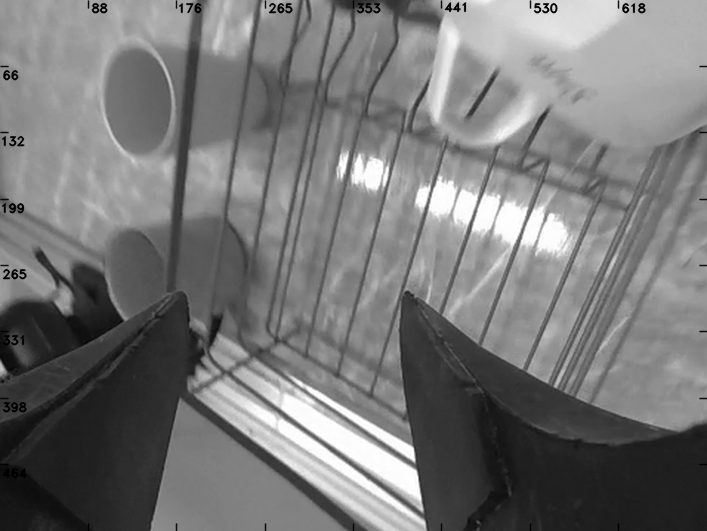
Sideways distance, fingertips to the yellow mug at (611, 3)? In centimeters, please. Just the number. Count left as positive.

-8.7

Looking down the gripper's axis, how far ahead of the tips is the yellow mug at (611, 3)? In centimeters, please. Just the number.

6.9

